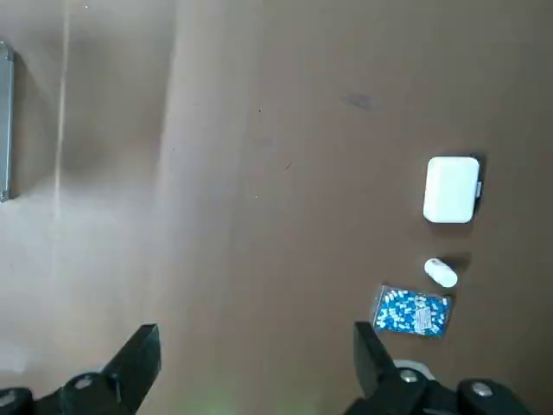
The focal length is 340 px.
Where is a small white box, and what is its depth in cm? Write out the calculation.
Pixel: (452, 192)
Opposite edges: (451, 156), (451, 222)
Size in the image = 222 - 156 = 66 px
Actual size ≈ 10.7 cm
Distance = focal length * actual size / size in the image = 340 * 10.7 / 66 = 55.1 cm
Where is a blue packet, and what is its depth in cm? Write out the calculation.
Pixel: (409, 311)
Opposite edges: (376, 307), (447, 320)
Size in the image = sqrt((447 - 376)^2 + (320 - 307)^2) = 72 px
Actual size ≈ 13.8 cm
Distance = focal length * actual size / size in the image = 340 * 13.8 / 72 = 65.2 cm
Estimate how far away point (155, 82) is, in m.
0.525
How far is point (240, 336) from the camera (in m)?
0.623
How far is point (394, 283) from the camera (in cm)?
60.7
